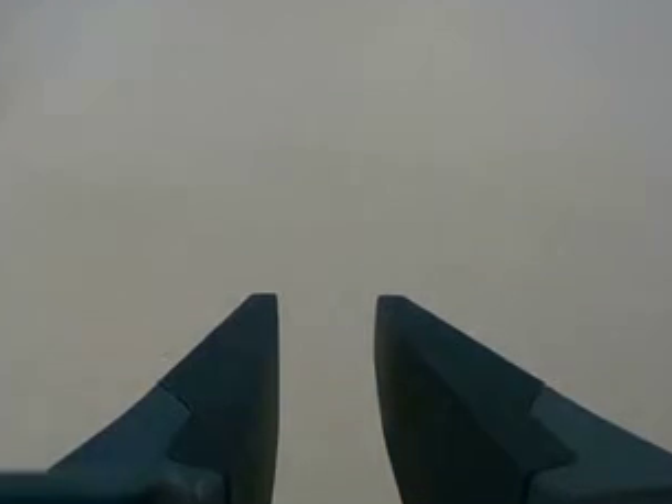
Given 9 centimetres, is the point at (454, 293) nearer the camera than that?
No
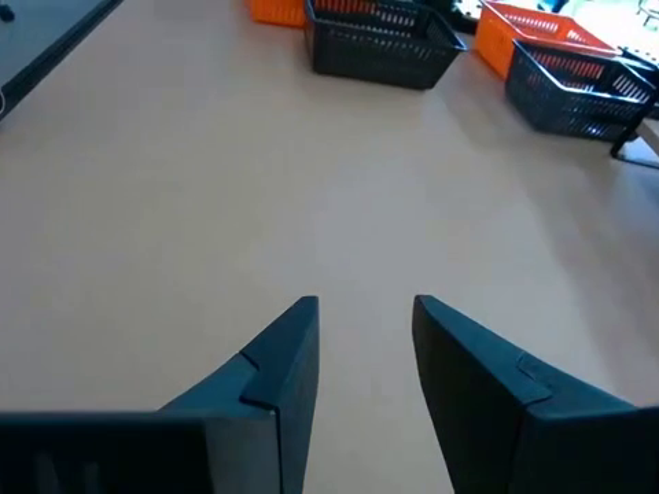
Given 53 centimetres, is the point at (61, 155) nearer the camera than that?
Yes
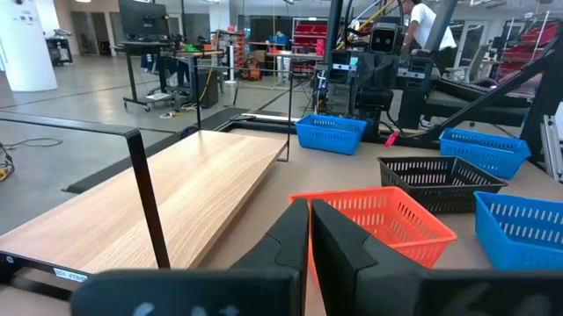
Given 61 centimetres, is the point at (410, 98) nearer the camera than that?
No
